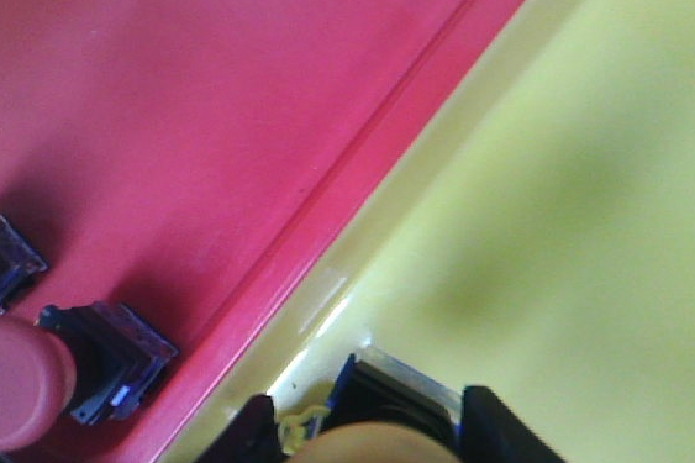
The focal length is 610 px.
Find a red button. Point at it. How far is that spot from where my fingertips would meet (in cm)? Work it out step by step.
Where the fingertips would meet: pixel (379, 440), depth ≈ 11.7 cm
Red button: pixel (24, 367), depth ≈ 17.6 cm
Ahead = object depth - fingertip depth = 17.6 - 11.7 = 5.9 cm
Right of the fingertips ≈ -10.1 cm
Down from the fingertips ≈ -0.5 cm
Distance = sqrt(ahead^2 + right^2 + down^2) = sqrt(5.9^2 + (-10.1)^2 + (-0.5)^2) = 11.7 cm
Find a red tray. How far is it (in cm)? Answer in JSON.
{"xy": [179, 145], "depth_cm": 25.4}
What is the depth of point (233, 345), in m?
0.217
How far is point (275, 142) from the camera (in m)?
0.248
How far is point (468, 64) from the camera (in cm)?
20.9
